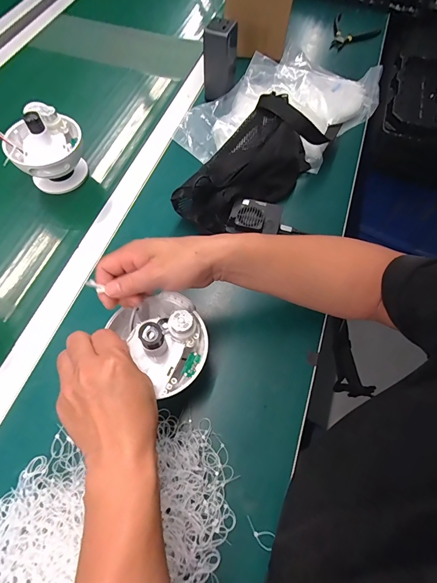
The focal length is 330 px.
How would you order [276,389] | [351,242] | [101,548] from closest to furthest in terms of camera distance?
[101,548]
[351,242]
[276,389]

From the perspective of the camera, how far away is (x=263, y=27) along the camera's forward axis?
25.82 inches

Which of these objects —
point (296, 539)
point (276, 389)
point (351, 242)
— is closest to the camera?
point (296, 539)

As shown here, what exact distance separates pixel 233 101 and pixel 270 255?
418 millimetres

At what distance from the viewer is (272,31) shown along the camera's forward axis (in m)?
0.657

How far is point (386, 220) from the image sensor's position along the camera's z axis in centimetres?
98.5

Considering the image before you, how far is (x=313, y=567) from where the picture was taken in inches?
10.42

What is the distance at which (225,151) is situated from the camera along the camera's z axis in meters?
0.524

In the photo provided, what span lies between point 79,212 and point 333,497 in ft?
2.033

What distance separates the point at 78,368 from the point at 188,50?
0.700 m

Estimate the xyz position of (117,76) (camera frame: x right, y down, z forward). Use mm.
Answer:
(-217, -463, 719)

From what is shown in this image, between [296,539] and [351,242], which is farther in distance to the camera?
[351,242]

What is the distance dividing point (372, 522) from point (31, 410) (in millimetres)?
383

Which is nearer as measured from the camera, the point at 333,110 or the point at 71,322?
the point at 71,322

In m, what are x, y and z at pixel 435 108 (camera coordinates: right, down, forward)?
(0.483, -0.407, 0.742)

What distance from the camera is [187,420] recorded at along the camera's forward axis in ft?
1.325

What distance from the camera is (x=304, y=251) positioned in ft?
1.188

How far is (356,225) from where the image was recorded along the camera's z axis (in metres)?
1.048

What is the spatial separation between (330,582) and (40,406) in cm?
35.6

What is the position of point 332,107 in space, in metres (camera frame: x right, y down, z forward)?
(0.211, -0.341, 0.621)

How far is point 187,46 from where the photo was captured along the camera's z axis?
0.706 metres

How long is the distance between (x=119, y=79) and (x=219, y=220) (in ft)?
1.520
